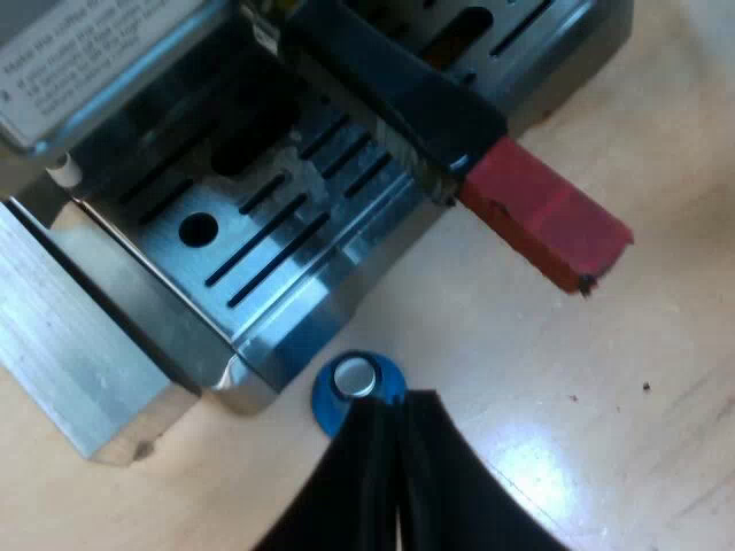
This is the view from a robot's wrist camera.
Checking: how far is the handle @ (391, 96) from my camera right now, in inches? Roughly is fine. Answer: 8 inches
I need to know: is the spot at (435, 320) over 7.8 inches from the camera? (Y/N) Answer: Y
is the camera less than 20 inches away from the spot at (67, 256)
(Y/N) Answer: Y
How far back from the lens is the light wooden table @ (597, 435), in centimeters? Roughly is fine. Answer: 36 centimeters
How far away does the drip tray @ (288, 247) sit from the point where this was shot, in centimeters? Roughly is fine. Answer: 34 centimeters
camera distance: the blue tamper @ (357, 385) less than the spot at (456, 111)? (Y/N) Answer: N
